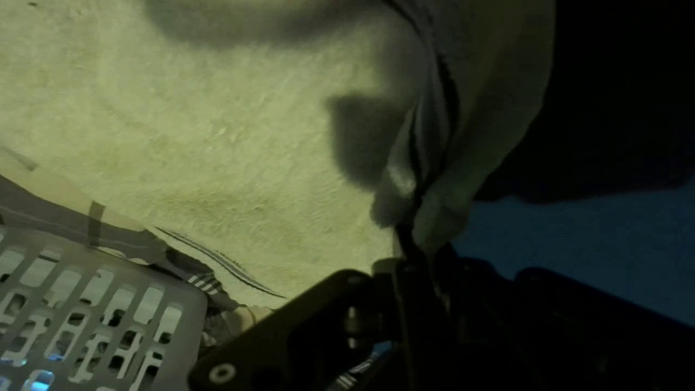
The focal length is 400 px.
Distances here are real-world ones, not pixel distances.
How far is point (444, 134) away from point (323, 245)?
104 millimetres

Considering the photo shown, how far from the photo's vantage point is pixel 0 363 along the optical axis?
1.362ft

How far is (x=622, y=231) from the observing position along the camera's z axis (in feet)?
0.54

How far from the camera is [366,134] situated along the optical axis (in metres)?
0.15

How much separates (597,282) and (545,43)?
0.14 meters

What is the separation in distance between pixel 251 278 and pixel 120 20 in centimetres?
19.1

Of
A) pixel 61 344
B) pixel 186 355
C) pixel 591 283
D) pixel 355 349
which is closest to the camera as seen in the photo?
pixel 355 349

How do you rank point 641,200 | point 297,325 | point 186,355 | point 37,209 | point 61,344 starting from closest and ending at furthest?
point 297,325, point 641,200, point 37,209, point 61,344, point 186,355

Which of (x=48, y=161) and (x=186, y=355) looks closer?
(x=48, y=161)

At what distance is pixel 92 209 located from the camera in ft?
1.04

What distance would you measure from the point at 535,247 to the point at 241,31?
0.16 meters

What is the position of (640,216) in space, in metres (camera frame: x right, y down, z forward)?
(0.113, 0.007, 0.155)

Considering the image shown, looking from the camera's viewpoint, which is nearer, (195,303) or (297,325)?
(297,325)

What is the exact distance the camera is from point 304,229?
0.674 ft

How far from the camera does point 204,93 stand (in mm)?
151

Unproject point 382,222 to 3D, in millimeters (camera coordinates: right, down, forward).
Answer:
(15, 11, 180)

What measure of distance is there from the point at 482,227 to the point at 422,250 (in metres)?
0.06

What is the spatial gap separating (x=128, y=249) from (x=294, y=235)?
1.008ft

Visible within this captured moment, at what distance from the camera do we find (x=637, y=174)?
5.50 inches

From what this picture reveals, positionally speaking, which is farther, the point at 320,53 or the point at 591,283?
the point at 591,283

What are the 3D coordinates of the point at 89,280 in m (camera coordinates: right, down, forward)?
(-0.326, 0.103, 0.500)

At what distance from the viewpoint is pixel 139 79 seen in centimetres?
15.1

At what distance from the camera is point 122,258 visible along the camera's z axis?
1.739ft
